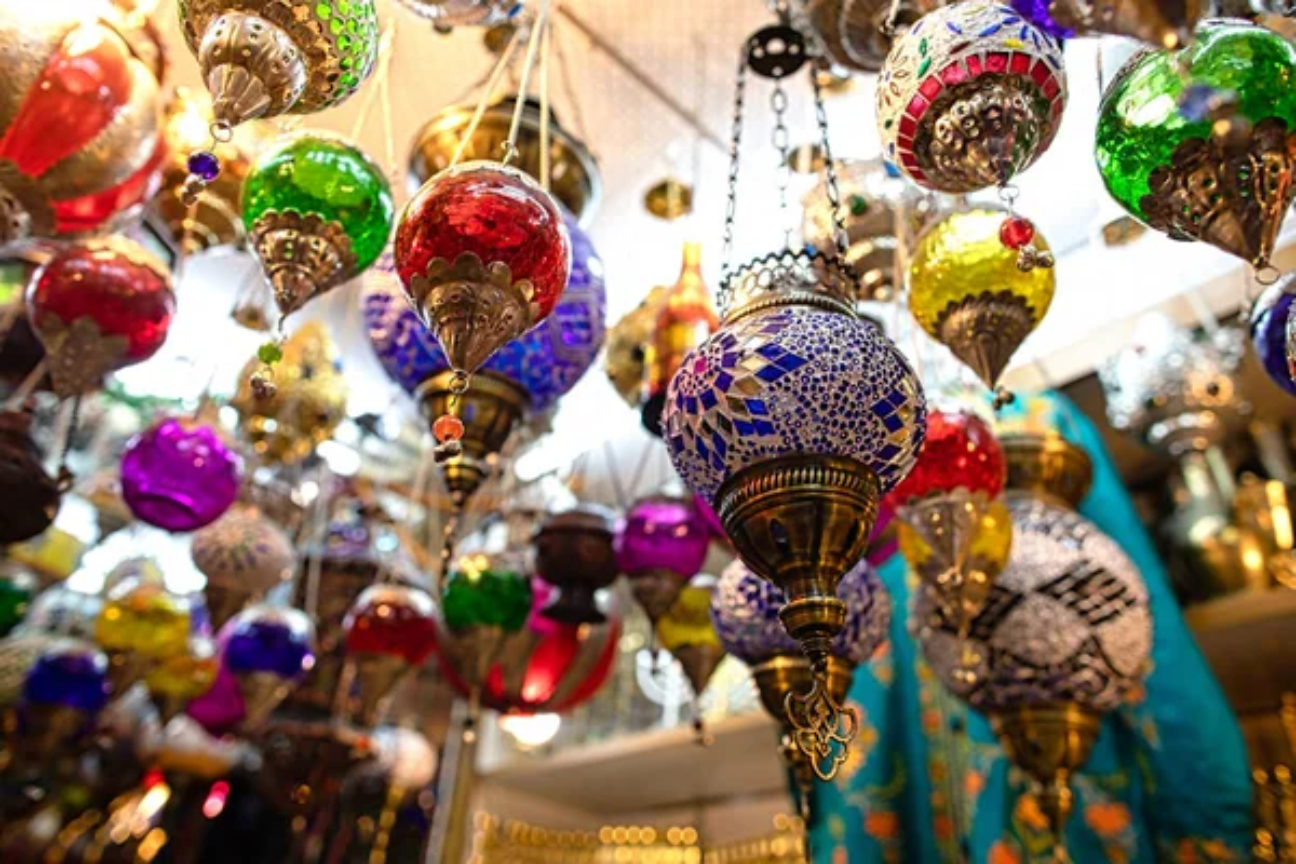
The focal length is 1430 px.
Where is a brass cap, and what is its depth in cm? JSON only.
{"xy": [1048, 467], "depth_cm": 136.0}
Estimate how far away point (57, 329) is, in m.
1.218
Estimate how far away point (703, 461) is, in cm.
90.1
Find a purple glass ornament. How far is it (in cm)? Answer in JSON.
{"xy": [517, 357], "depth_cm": 117.8}
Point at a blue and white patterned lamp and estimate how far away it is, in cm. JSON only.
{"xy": [798, 446], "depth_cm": 87.7}
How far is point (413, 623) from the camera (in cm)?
152.2
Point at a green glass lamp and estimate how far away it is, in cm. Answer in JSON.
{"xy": [314, 214], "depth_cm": 105.5}
